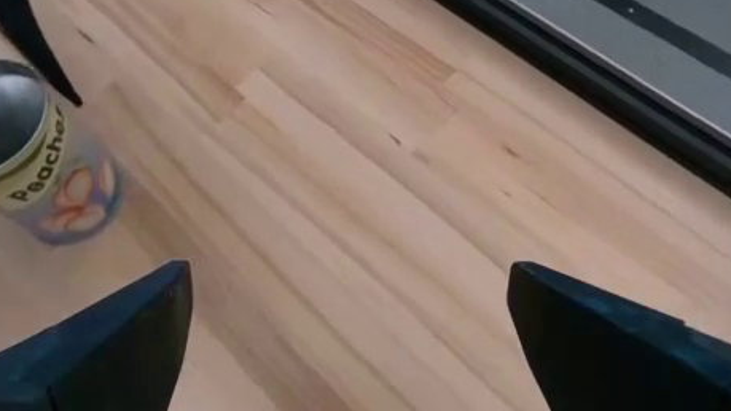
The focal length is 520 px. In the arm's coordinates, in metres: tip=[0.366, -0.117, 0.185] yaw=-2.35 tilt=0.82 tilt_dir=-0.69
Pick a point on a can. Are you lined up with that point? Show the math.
Can: pixel (5, 137)
Spot straight below the gripper: (360, 382)
Gap right in the picture ≈ -0.164 m
Gap up in the picture ≈ 0.098 m
Picture right, in the arm's axes = (cos(yaw), sin(yaw)) = (cos(-2.35), sin(-2.35)) = (-0.703, -0.711)
Picture up, in the arm's axes = (-sin(yaw), cos(yaw)) = (0.711, -0.703)
Move = gap right * picture right + gap up * picture up = -0.164 * (-0.703, -0.711) + 0.098 * (0.711, -0.703) = (0.185, 0.048) m
New position = tip + move = (0.366, -0.117) + (0.185, 0.048) = (0.551, -0.069) m
Length of the move = sqrt(0.185^2 + 0.048^2) = 0.191 m
Lined up (within 0.02 m)? 0.191 >= 0.02, so no
